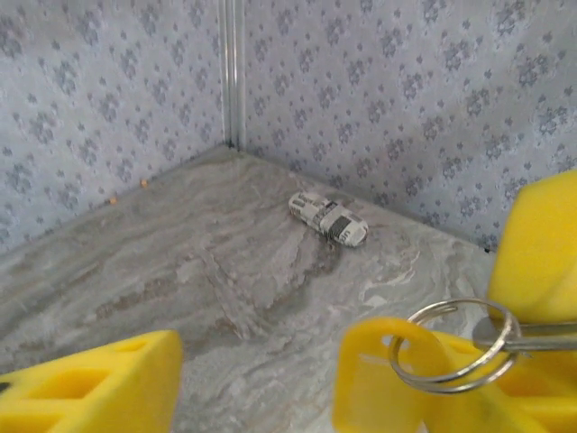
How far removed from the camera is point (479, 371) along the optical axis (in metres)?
0.066

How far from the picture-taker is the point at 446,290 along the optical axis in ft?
1.833

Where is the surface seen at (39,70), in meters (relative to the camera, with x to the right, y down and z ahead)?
(-0.377, -0.217, 0.520)

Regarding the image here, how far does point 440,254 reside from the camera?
0.627m

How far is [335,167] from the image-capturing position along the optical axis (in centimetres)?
83.3

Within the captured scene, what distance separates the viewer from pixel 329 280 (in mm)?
558

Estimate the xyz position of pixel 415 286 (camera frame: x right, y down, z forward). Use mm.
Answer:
(195, 110, 563)

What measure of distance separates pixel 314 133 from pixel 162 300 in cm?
50.2

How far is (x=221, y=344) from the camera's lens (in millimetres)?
458

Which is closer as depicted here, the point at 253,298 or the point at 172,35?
the point at 253,298

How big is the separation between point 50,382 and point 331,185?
0.817m

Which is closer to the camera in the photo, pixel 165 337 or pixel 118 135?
pixel 165 337

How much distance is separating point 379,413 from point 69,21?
2.176ft

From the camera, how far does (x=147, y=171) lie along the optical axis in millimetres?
759

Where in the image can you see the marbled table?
[181, 262]

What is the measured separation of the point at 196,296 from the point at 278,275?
12.8 centimetres

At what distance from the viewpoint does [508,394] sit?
0.066 meters

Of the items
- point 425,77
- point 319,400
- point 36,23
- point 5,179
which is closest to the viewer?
point 319,400

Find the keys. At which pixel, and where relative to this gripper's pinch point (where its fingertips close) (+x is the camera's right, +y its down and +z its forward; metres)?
[532,336], offset (0.038, -0.015, -0.035)

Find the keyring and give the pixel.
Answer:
[442,385]
